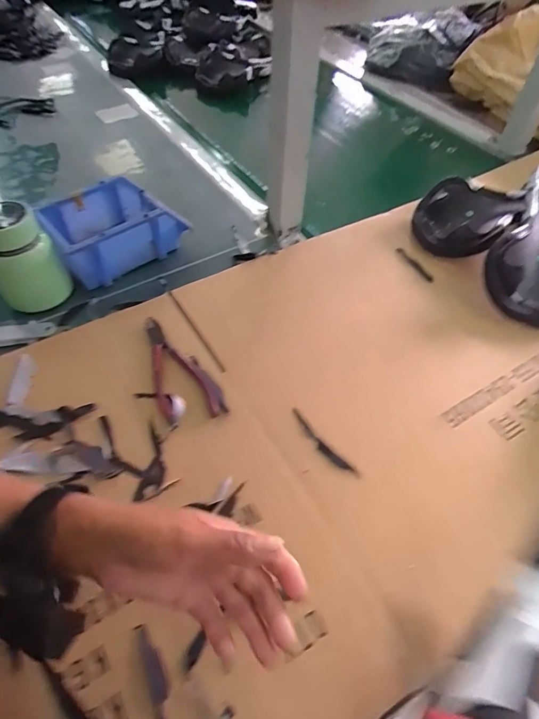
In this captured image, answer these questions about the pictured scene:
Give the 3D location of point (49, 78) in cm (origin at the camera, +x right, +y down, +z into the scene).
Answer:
(-56.1, -71.8, 109.6)

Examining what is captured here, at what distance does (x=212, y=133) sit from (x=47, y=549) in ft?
3.582

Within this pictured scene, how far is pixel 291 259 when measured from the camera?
61.8 cm

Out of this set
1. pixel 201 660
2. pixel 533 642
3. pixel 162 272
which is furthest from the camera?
pixel 162 272

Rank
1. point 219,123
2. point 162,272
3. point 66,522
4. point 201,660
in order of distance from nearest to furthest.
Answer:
1. point 66,522
2. point 201,660
3. point 162,272
4. point 219,123

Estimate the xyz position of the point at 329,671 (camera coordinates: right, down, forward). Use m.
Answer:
(0.045, 0.234, 0.322)

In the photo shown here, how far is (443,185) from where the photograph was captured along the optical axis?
657 millimetres

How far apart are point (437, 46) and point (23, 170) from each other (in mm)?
955

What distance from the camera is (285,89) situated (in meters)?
0.502

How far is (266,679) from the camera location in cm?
32.1

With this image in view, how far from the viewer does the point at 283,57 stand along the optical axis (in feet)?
1.554

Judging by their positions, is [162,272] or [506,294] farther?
[162,272]

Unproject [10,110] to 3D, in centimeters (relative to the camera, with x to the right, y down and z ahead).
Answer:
(-53.8, -51.7, 89.0)

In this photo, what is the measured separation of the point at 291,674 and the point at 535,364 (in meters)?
0.429

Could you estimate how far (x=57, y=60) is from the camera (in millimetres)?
1068

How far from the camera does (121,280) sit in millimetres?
591

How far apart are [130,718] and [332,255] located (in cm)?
55.0

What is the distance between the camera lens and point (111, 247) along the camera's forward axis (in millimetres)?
555

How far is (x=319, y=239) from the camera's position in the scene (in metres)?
0.640

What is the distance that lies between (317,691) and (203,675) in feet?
0.278

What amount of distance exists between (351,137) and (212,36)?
0.453 metres

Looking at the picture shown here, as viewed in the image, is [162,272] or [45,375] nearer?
[45,375]

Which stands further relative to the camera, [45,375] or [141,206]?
[141,206]
